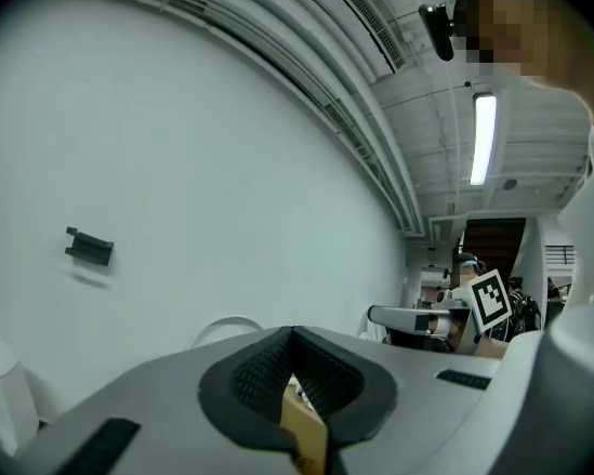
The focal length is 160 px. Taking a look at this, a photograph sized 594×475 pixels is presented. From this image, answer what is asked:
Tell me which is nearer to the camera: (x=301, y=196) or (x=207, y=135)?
(x=207, y=135)

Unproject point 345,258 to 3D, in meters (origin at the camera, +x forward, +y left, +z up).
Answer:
(1.461, -0.447, -0.186)

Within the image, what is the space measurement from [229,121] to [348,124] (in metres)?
1.141

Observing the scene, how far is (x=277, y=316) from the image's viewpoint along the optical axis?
892 millimetres

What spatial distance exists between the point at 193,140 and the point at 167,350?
948 millimetres

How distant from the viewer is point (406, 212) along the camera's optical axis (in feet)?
7.866

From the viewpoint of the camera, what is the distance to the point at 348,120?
1319 millimetres

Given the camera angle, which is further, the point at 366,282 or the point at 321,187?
the point at 366,282

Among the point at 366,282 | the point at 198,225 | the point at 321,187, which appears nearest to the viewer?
the point at 198,225

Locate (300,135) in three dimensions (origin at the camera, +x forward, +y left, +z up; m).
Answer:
(1.143, -0.030, 0.775)

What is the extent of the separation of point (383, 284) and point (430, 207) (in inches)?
71.50

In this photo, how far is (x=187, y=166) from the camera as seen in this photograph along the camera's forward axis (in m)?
0.612

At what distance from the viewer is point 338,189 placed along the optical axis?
144.5cm

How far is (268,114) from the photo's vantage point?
0.944m

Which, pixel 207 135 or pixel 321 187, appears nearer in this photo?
pixel 207 135

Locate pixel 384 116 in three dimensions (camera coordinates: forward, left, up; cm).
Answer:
(112.1, -73.6, 102.0)

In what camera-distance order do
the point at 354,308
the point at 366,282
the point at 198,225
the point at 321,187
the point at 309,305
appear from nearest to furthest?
the point at 198,225 → the point at 309,305 → the point at 321,187 → the point at 354,308 → the point at 366,282

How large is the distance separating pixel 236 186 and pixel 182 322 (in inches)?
26.93

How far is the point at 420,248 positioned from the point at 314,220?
4.231m

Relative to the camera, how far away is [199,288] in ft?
2.034

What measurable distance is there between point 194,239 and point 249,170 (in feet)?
1.517

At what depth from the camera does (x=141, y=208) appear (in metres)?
0.481

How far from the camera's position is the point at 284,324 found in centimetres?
92.3
